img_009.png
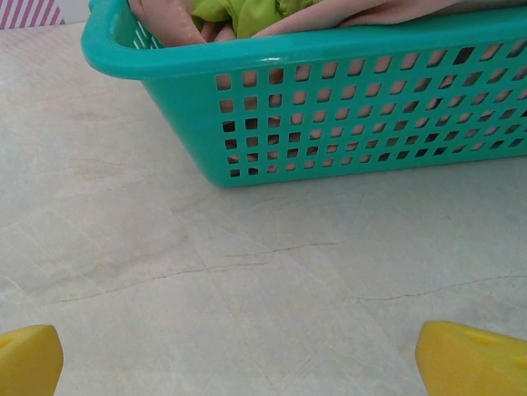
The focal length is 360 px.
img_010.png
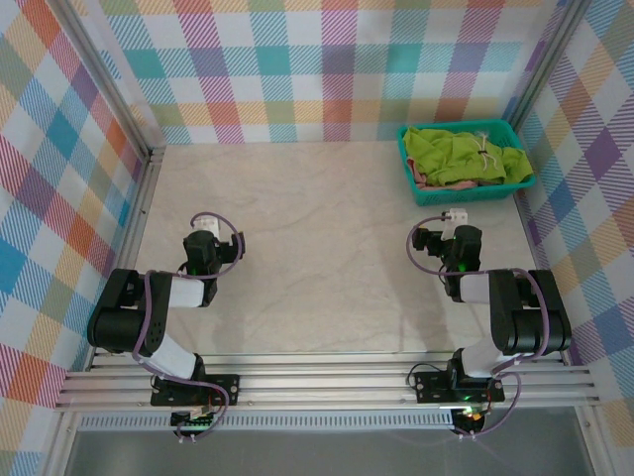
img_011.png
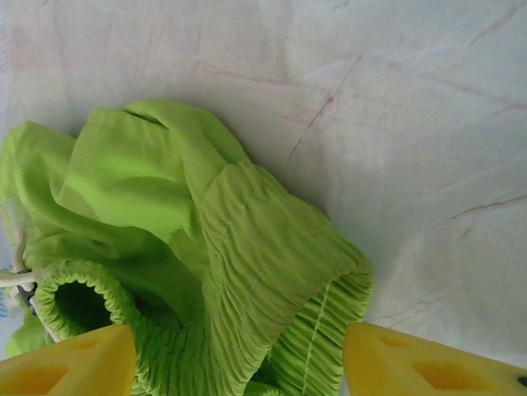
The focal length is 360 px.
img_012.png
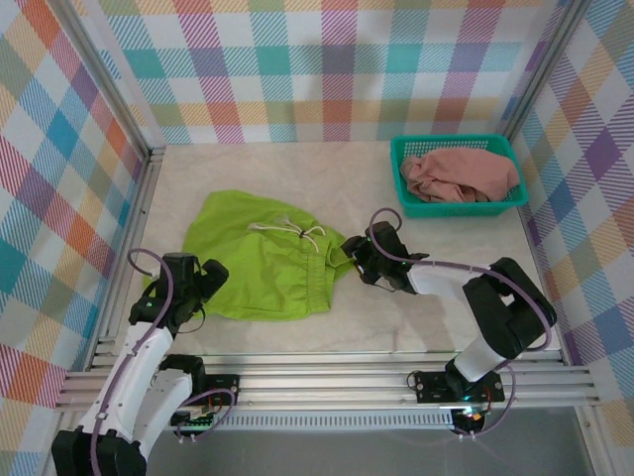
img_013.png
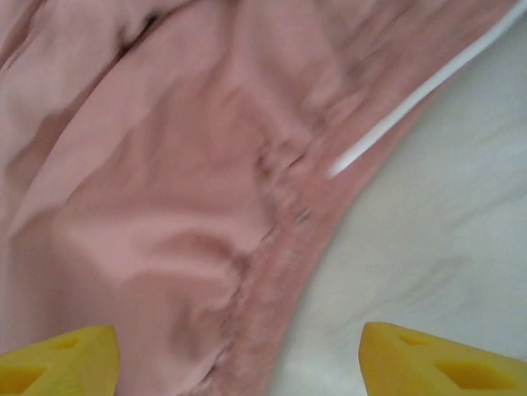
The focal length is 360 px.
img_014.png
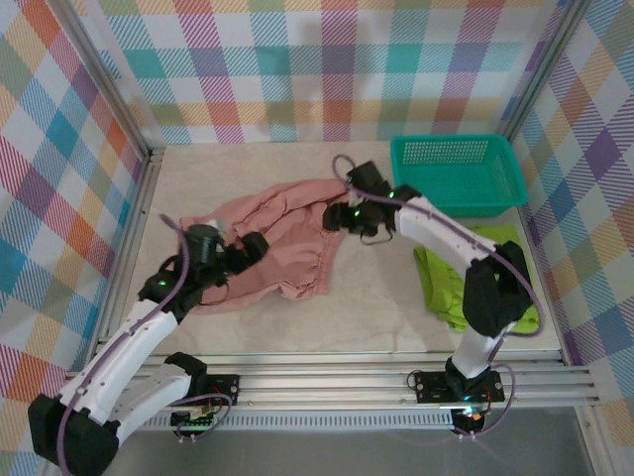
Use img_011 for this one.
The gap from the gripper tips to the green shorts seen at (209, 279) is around 3.3 cm.
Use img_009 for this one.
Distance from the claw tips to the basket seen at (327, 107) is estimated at 11.1 cm.
